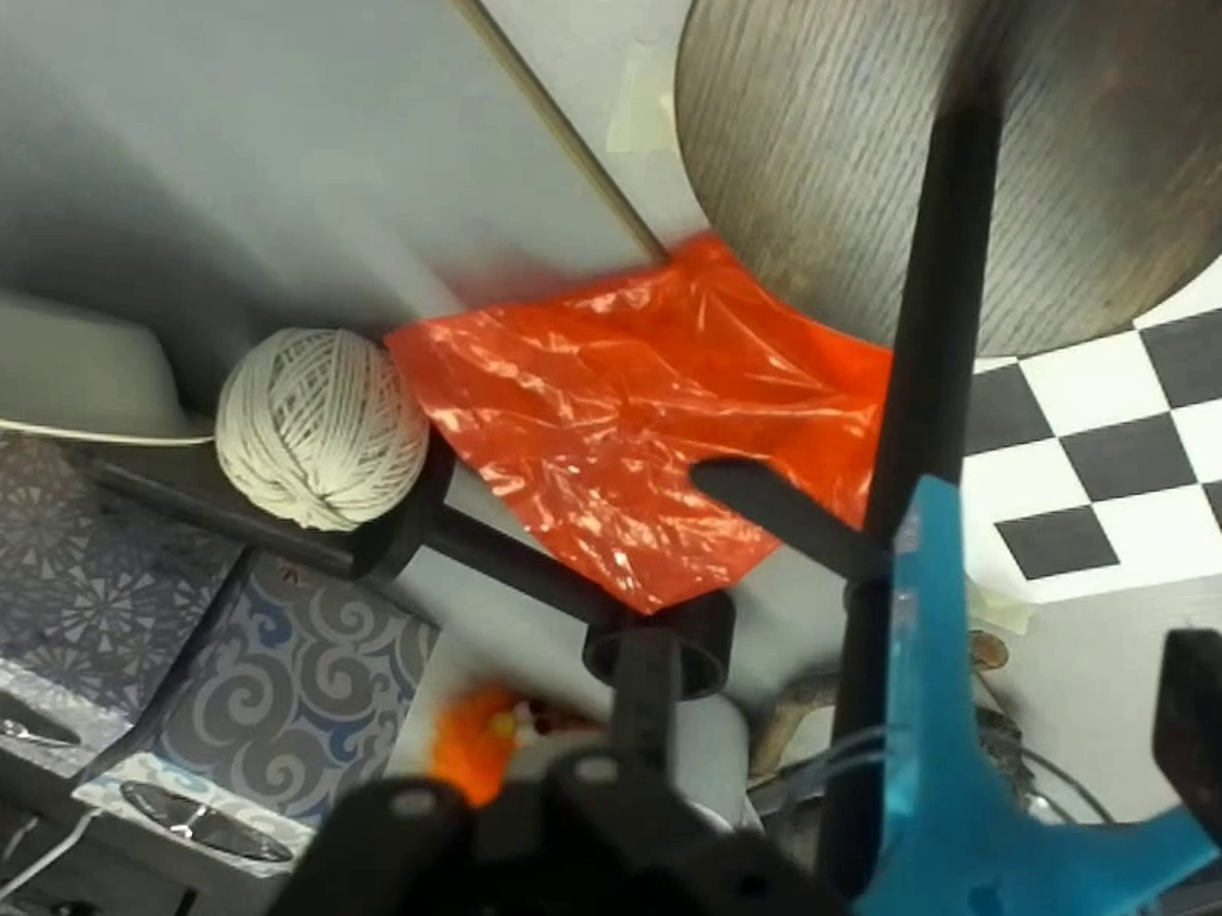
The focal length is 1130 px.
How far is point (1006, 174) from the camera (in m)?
0.317
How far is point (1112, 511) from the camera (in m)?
0.435
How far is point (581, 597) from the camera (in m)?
0.507
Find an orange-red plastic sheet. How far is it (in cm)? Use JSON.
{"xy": [650, 374], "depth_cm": 39.8}
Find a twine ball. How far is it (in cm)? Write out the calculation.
Pixel: (322, 424)
Edge pixels: (223, 391), (422, 464)
Size in the image = √((422 - 223)² + (464 - 391)²) = 212 px
Physical size ≈ 7.7 cm
Depth = focal length × physical size / size in the image = 1130 × 7.7 / 212 = 41.0 cm
